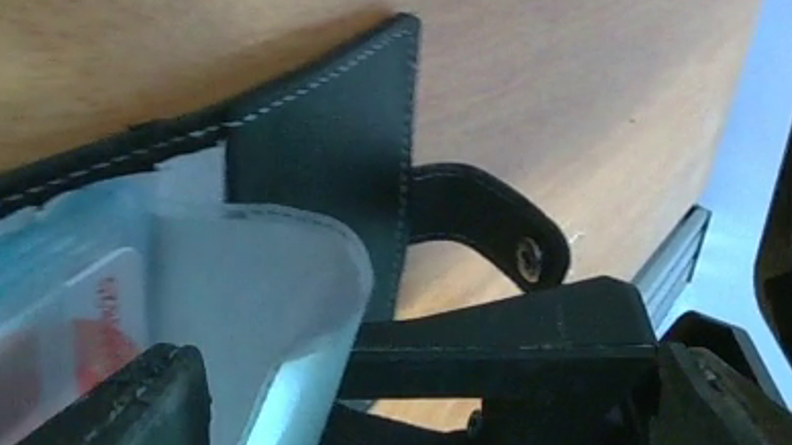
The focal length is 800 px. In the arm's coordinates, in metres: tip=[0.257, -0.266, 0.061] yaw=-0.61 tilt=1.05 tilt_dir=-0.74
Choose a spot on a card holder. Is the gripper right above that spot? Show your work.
Card holder: at (315, 143)
Going straight down, the gripper lands at: (235, 293)
Gap right in the picture ~ 0.036 m
Gap up in the picture ~ -0.002 m
Picture right, in the arm's axes = (cos(yaw), sin(yaw)) = (cos(-0.61), sin(-0.61)) = (0.820, -0.573)
Picture up, in the arm's axes = (-sin(yaw), cos(yaw)) = (0.573, 0.820)
Move = gap right * picture right + gap up * picture up = 0.036 * (0.820, -0.573) + (-0.002) * (0.573, 0.820) = (0.028, -0.022) m
New position = tip + move = (0.257, -0.266) + (0.028, -0.022) = (0.285, -0.288) m
Distance to move = sqrt(0.028**2 + (-0.022)**2) = 0.036 m
Lined up (within 0.02 m)? 0.036 >= 0.02, so no
